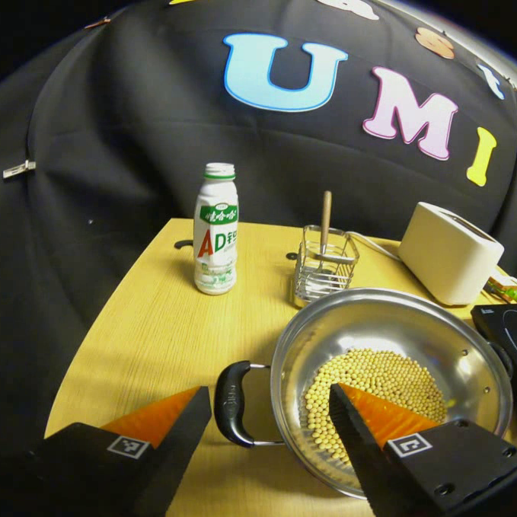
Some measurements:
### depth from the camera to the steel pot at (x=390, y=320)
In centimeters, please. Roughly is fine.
around 29 cm

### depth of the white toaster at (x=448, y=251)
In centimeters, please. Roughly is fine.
around 38 cm

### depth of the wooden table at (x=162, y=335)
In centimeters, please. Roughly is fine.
around 26 cm

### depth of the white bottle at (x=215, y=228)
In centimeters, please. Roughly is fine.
around 28 cm

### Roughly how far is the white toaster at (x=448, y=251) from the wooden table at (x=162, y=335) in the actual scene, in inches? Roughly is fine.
around 20 in

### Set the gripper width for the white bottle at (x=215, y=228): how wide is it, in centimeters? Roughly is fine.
around 5 cm

